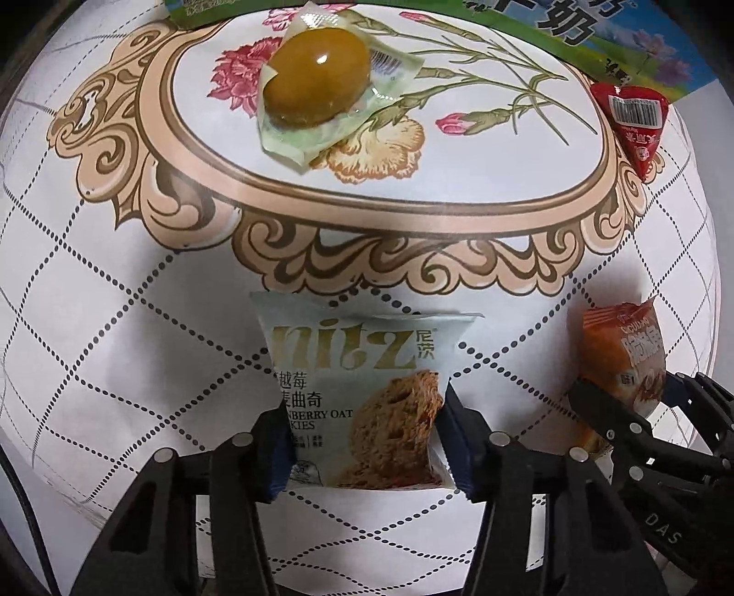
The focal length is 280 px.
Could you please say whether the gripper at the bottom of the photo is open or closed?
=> Open, with its fingers apart.
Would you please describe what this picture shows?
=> A black gripper has its fingers on either side of a pale snack packet on a decorated white table covering, with other small packaged items nearby and part of another black gripper at the right.
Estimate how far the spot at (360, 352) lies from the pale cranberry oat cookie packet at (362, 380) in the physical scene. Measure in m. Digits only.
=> 0.009
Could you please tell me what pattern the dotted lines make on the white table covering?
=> The dotted lines cross each other to make a diamond-shaped grid.
